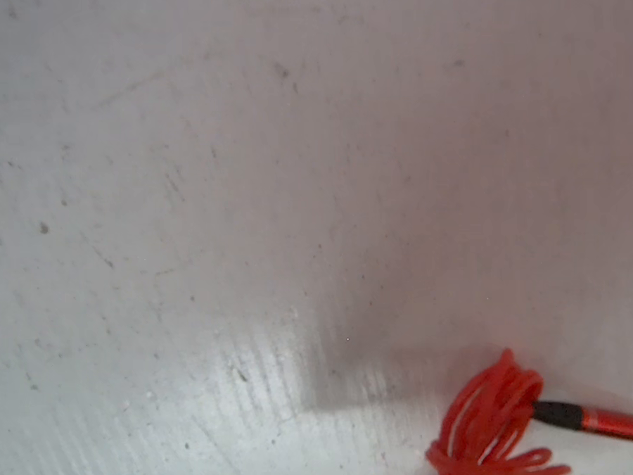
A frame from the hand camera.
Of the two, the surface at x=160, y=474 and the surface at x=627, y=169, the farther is the surface at x=160, y=474.
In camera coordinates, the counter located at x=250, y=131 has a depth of one hundred thirteen millimetres.
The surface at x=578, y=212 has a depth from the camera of one hundred millimetres.
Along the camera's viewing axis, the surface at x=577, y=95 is ninety-six millimetres out.
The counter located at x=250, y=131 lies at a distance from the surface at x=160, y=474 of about ninety-four millimetres.
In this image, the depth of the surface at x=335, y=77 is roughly one hundred six millimetres.
